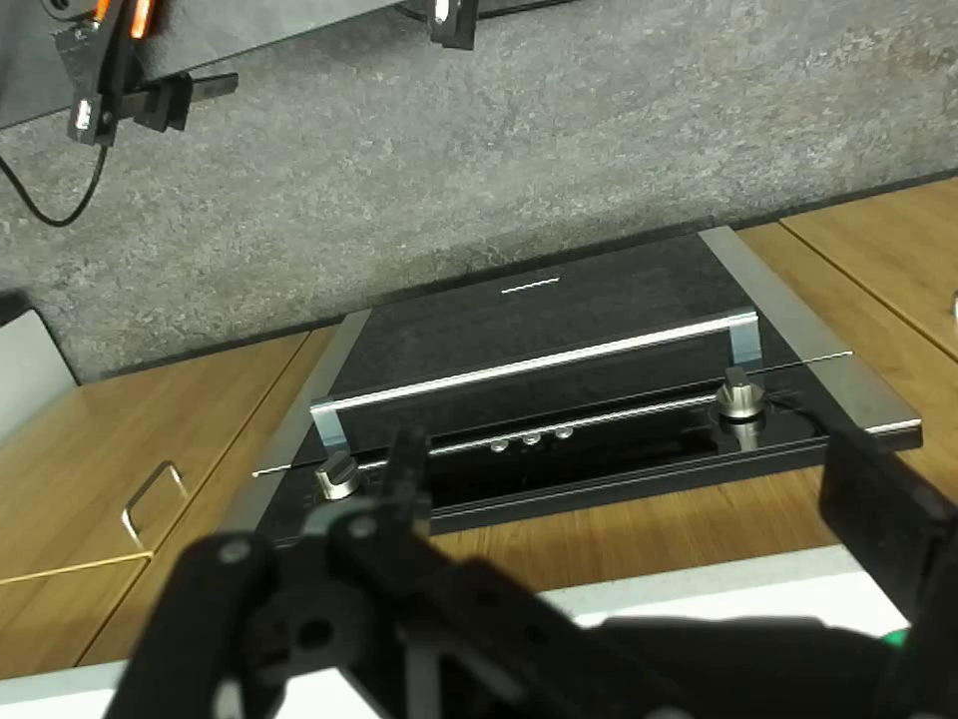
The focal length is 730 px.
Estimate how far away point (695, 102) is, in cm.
113.0
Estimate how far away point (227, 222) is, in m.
1.313
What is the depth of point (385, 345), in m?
0.941
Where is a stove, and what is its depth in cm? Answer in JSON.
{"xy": [623, 375], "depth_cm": 70.5}
